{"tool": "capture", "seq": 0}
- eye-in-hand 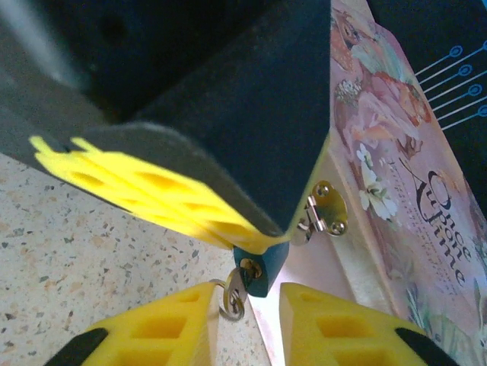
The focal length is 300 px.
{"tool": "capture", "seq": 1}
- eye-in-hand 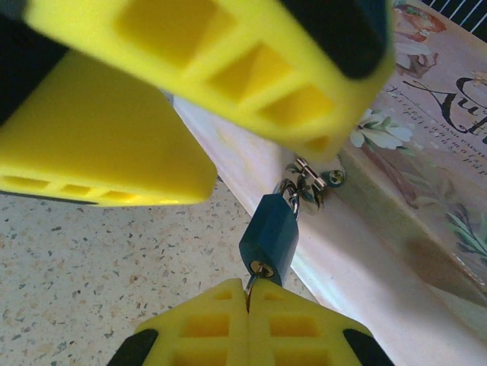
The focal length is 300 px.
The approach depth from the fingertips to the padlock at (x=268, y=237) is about 9 millimetres.
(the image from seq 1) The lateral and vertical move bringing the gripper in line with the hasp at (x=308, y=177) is 23 millimetres to the right and 25 millimetres up.
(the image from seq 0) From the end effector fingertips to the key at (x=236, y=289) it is 4 millimetres.
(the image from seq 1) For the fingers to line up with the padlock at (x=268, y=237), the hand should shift 6 millimetres to the right.
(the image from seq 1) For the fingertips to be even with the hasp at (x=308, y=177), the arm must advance 35 millimetres.
